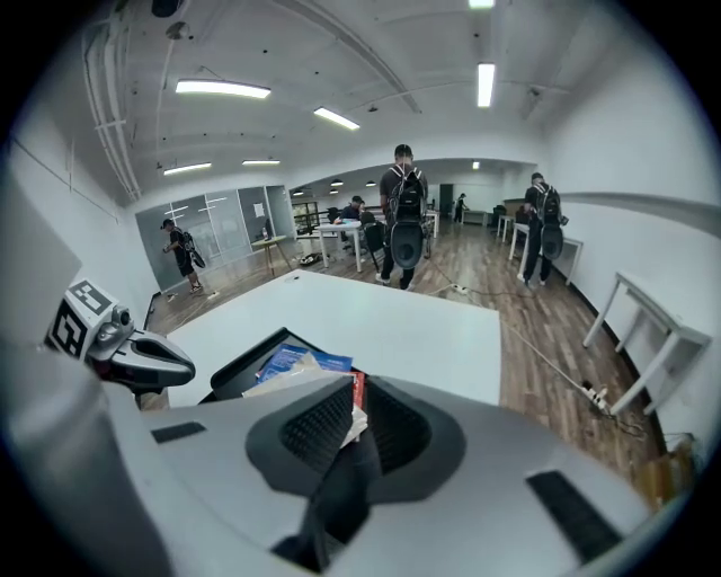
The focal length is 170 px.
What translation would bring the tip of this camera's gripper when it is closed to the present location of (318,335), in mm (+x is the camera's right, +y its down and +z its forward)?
(-89, 40, 253)

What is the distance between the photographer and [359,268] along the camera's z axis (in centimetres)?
275.7

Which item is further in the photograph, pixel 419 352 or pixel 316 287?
pixel 316 287

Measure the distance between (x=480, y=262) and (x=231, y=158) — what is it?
6.888 metres

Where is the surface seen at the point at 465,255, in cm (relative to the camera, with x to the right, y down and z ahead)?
(206.2, -75.0, 305.4)

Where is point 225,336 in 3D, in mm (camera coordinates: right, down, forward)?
(-356, 114, 368)

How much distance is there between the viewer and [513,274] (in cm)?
218.7

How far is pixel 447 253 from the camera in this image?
3.246 meters

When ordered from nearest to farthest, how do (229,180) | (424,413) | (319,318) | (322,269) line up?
(424,413) → (319,318) → (322,269) → (229,180)

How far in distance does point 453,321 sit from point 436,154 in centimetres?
448.2

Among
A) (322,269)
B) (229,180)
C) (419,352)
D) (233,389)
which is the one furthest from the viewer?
(229,180)

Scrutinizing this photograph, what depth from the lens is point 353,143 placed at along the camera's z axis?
3.562m

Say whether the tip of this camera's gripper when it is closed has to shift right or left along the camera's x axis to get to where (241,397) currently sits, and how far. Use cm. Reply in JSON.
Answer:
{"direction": "left", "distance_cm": 13.5}

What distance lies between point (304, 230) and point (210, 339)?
18.389 ft

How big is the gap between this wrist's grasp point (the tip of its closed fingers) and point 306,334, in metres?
0.287

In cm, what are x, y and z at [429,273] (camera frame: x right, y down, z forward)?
(102.8, -29.8, 248.8)

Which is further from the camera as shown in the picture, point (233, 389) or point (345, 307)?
point (345, 307)

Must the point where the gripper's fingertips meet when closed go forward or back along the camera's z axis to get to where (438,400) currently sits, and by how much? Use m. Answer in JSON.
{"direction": "back", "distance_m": 0.038}

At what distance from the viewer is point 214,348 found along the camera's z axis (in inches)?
12.87

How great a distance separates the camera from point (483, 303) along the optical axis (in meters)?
1.671

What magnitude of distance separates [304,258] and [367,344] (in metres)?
3.412

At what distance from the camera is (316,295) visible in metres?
0.523

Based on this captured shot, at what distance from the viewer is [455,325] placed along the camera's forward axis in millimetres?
342

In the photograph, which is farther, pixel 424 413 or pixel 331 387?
pixel 331 387

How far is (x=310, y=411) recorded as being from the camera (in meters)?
0.061

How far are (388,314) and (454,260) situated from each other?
117.16 inches

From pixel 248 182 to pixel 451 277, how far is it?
608.8 cm
